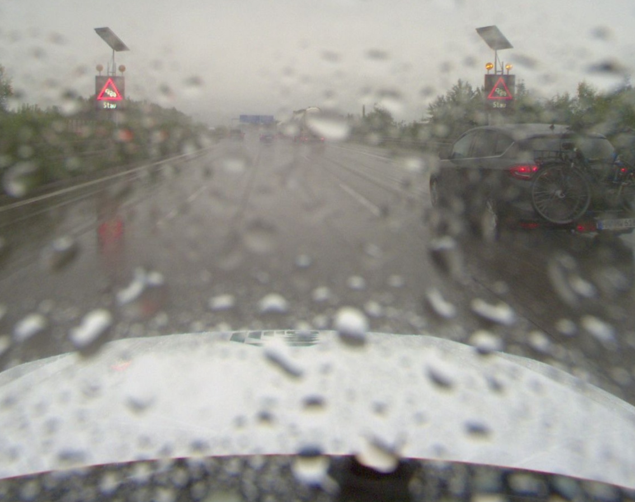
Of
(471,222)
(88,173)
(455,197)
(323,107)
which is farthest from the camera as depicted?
(323,107)

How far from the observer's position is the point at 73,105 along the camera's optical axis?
24529 mm

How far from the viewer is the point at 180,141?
3803 centimetres

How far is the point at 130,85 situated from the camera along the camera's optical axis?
25.3 m

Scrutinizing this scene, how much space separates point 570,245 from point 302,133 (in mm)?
46974

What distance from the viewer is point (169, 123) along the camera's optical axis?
124ft

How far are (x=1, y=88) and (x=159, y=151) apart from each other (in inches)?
1377

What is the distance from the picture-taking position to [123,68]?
2500cm

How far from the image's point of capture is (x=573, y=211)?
6.20 m

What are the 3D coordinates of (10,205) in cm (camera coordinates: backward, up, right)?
(-1096, 93, -648)

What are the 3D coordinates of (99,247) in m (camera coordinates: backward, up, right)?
(-26.48, 0.22, -10.79)

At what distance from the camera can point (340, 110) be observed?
7744 centimetres

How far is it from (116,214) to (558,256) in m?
23.8

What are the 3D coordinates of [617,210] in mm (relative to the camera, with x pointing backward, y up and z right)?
(-6086, 484, 3129)

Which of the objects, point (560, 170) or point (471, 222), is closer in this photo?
point (560, 170)

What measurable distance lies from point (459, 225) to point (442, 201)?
1.15 meters

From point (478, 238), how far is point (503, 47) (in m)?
22.3

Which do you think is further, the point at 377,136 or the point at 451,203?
the point at 377,136

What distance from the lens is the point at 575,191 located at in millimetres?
6282

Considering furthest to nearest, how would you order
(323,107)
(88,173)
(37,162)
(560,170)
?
(323,107)
(88,173)
(37,162)
(560,170)

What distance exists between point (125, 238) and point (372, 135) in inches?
1165

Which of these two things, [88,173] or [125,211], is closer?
[88,173]

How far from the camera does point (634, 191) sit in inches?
246
